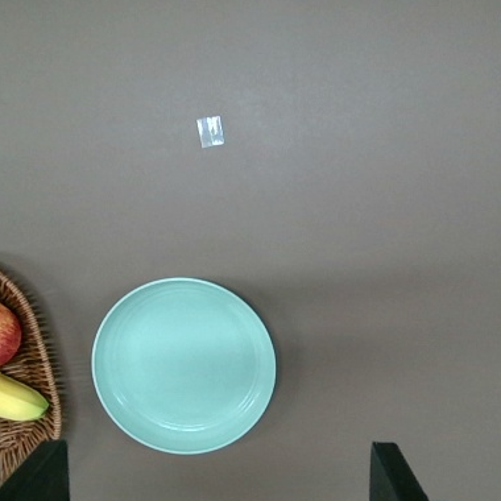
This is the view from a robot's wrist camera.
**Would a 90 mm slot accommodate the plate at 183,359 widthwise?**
No.

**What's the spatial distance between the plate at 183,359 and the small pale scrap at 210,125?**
255 mm.

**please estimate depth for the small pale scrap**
535 mm.

